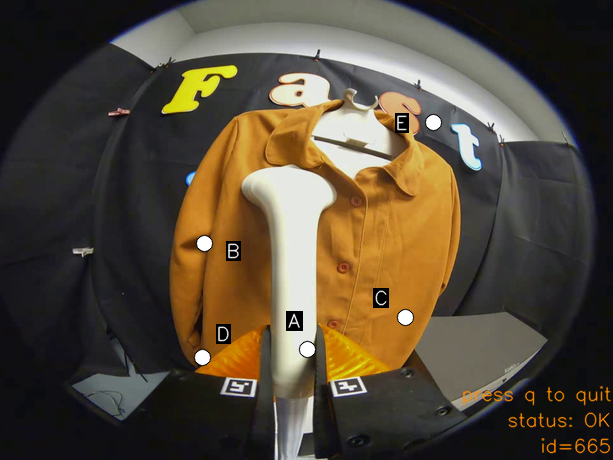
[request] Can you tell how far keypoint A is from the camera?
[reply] 0.106 m
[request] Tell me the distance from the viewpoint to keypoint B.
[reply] 0.247 m
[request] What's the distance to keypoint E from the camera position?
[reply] 0.664 m
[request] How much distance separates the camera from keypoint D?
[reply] 0.236 m
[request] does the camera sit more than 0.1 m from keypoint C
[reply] Yes
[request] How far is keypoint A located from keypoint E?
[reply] 0.999 m
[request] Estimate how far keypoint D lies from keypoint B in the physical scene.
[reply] 0.209 m
